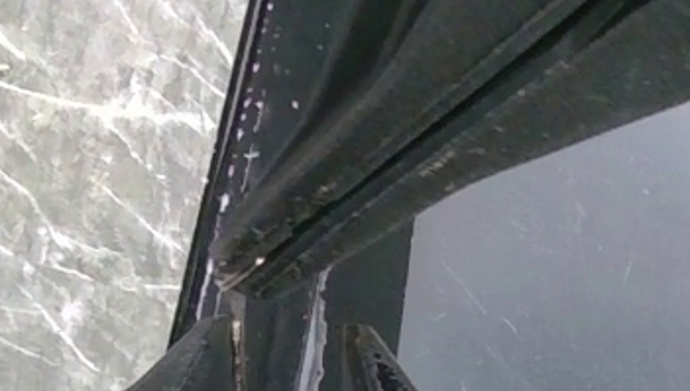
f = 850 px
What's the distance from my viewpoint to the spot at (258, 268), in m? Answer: approximately 0.134 m
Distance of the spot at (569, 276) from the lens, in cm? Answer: approximately 55.4 cm
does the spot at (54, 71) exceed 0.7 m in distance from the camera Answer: no
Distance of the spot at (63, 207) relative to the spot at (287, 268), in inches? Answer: approximately 11.6 in
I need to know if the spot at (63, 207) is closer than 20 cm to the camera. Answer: no
